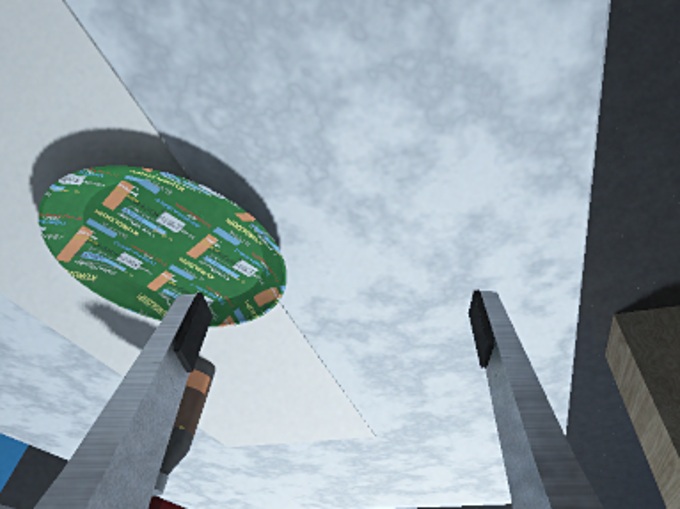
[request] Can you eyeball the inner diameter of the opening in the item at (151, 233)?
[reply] 16.4 cm.
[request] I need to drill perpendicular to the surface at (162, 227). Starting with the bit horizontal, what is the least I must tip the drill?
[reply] 90 degrees.
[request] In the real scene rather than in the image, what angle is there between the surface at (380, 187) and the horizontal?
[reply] 0 degrees.
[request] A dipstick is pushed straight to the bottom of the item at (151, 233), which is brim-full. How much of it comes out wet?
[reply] 1.3 cm.
